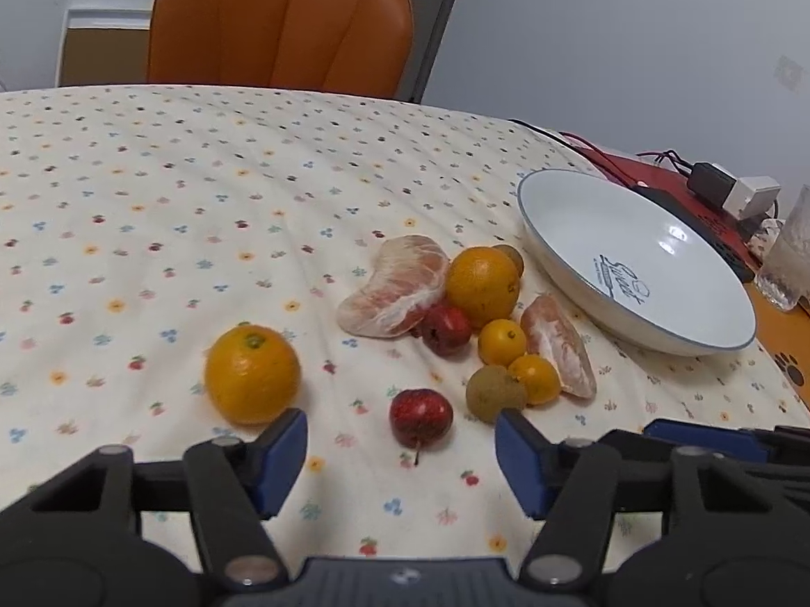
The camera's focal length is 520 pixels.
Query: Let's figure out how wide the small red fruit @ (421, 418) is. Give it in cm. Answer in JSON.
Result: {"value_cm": 2.7}
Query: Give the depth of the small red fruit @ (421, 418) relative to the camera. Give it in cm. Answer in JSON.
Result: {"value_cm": 20.5}
